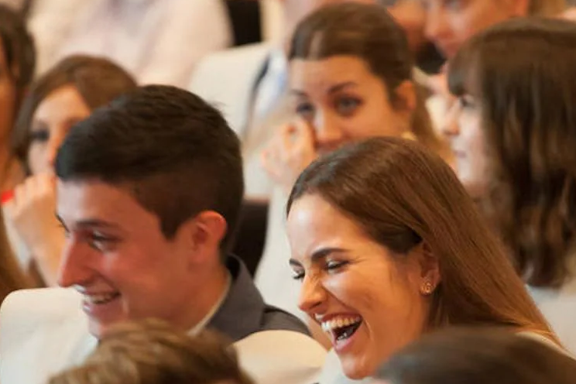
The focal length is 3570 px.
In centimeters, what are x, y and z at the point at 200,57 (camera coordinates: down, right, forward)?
(-40, -26, 1075)

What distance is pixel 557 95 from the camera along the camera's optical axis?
671 centimetres

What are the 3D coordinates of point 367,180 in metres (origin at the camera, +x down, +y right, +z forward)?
(-0.02, 0.11, 5.14)

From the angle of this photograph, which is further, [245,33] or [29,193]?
[245,33]

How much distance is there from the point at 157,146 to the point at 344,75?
1.79 metres

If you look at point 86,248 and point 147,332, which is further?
point 86,248

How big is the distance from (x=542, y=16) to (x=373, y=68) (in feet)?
1.64

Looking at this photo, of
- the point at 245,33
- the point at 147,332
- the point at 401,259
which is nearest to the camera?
the point at 147,332

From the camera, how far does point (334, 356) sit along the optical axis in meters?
5.85

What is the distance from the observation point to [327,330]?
17.3ft

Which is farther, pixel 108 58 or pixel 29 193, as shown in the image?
pixel 108 58

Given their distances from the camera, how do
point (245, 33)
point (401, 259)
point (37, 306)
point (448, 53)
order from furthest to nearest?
point (245, 33) → point (448, 53) → point (37, 306) → point (401, 259)

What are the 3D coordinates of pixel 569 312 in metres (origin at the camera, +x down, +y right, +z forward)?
(0.22, 0.53, 6.65)

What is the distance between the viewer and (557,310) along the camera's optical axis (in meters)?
6.69

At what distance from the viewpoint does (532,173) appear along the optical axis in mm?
6757

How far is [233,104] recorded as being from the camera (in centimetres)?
985

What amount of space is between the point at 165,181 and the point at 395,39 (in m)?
1.97

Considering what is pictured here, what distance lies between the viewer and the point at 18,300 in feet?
21.3

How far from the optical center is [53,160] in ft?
28.1

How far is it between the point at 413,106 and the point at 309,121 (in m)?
0.25

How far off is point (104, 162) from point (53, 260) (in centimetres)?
187

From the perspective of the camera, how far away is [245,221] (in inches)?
322

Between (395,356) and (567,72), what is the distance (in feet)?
10.8
